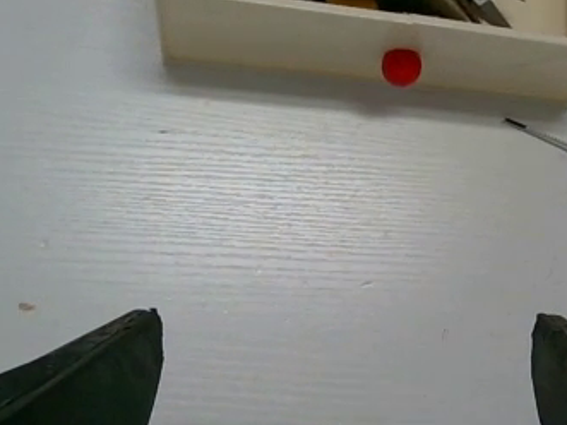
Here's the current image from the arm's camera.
How far is the tray at pixel (278,28) laterally from where the fingertips are (centimetres)?
left by 3.4
From the fingertips, how far forward (along the gripper axis) is the tray at pixel (278,28) (centimetres)? Number only.
17.4
